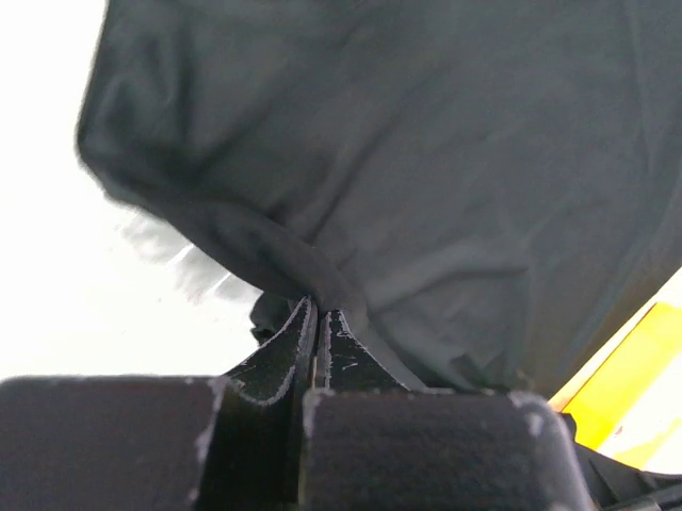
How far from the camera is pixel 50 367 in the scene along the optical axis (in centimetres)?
23.2

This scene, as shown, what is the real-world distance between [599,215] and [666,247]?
0.16m

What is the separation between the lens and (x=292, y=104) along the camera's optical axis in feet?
0.74

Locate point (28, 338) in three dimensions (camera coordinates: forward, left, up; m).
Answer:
(0.219, 0.166, -0.042)

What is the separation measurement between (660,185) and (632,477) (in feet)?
0.98

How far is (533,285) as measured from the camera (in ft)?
1.31

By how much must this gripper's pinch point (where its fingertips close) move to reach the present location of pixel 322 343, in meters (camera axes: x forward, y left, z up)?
(-0.045, -0.002, -0.004)

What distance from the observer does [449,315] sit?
0.36 m

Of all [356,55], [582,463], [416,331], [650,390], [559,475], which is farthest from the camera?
[650,390]

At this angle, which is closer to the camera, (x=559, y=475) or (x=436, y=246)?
(x=559, y=475)

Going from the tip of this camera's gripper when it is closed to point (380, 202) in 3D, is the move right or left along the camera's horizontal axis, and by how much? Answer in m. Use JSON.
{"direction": "right", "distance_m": 0.034}

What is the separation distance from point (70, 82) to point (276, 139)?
9.7 centimetres

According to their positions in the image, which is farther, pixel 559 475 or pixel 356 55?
pixel 356 55

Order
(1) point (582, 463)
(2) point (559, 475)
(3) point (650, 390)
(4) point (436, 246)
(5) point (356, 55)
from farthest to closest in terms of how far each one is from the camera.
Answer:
1. (3) point (650, 390)
2. (1) point (582, 463)
3. (4) point (436, 246)
4. (5) point (356, 55)
5. (2) point (559, 475)

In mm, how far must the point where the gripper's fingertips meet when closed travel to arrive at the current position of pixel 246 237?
74

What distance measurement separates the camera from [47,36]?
0.17 m

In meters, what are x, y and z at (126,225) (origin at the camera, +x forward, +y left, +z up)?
(0.216, 0.111, 0.017)

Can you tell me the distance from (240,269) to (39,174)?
100 millimetres

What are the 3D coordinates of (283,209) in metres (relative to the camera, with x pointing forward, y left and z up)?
(0.247, 0.033, 0.029)

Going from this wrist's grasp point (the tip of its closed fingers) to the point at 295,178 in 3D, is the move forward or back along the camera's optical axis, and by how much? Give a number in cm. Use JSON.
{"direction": "forward", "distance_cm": 9.3}

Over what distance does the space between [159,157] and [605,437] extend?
0.59 m

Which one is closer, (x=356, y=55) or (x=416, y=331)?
(x=356, y=55)

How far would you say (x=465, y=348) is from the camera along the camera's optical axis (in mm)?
382

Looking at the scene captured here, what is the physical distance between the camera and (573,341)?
0.49 metres

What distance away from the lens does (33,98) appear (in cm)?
17.6

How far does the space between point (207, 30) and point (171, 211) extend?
0.285 feet

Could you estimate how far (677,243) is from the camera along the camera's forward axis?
0.49 metres
